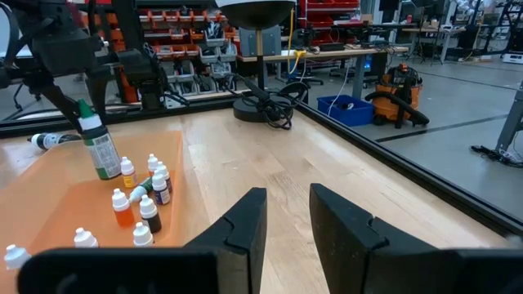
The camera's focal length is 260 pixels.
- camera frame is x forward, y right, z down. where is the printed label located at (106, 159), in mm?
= (373, -223, 16)
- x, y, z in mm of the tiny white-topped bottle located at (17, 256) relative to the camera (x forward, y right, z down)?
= (232, -218, 96)
